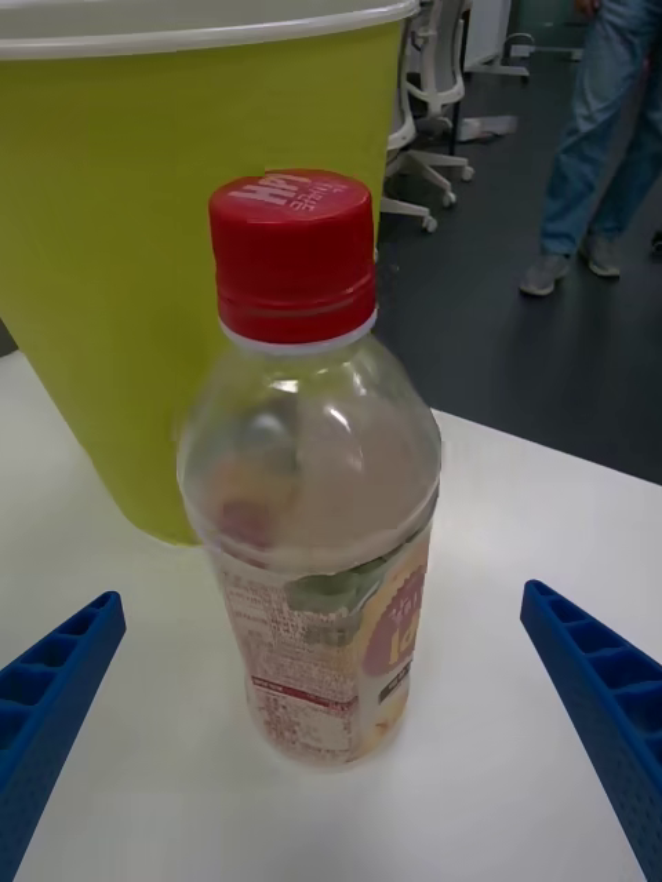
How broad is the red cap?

about 28 millimetres

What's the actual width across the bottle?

about 61 millimetres

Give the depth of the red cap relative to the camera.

about 90 millimetres

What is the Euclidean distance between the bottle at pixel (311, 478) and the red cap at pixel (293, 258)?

about 44 millimetres

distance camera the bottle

about 112 millimetres

